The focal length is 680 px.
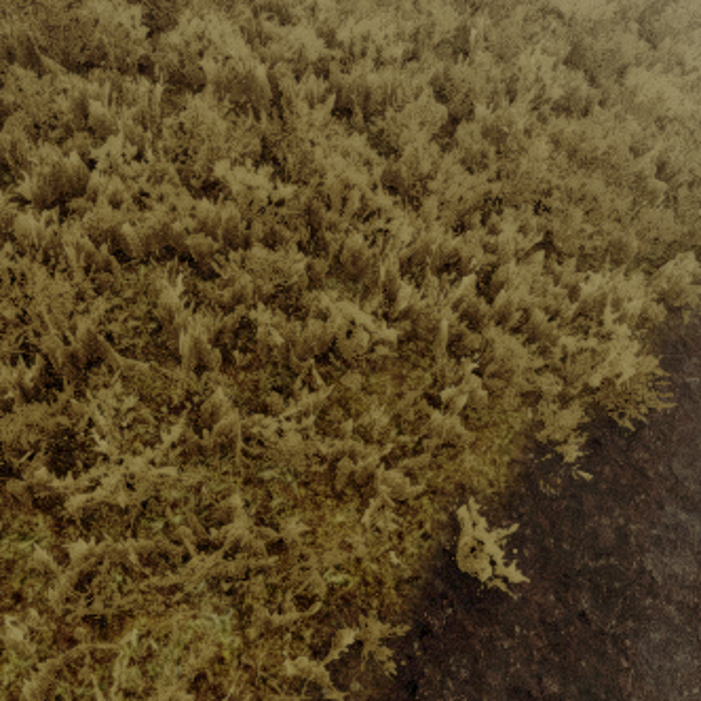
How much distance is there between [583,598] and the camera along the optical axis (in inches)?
163

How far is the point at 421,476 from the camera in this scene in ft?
14.3

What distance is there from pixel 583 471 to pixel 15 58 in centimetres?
504

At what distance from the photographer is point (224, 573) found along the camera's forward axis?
3.65 meters

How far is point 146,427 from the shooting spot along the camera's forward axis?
4.17m

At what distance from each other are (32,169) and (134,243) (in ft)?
2.70

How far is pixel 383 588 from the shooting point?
154 inches

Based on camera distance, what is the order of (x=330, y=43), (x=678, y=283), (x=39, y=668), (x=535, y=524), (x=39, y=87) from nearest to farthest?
(x=39, y=668)
(x=535, y=524)
(x=39, y=87)
(x=678, y=283)
(x=330, y=43)

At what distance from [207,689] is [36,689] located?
2.53ft

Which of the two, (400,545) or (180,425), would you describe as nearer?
(180,425)

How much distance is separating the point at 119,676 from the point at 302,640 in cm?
92

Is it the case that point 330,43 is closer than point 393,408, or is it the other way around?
point 393,408

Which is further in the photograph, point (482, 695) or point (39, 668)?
point (482, 695)

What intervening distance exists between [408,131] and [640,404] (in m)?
2.89

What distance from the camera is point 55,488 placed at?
149 inches

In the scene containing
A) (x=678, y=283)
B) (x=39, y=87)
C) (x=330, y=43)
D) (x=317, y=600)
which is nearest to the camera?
(x=317, y=600)

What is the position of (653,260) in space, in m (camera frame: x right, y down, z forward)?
(2.81, -0.82, 6.01)

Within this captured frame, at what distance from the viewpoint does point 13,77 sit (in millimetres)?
4938

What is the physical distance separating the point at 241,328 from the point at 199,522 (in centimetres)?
136

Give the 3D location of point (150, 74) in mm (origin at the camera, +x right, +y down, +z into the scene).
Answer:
(-1538, -2164, 5794)

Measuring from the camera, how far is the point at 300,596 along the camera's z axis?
380 cm

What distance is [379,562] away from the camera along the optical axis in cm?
399

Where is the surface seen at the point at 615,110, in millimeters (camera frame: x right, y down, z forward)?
(2638, -2351, 6567)
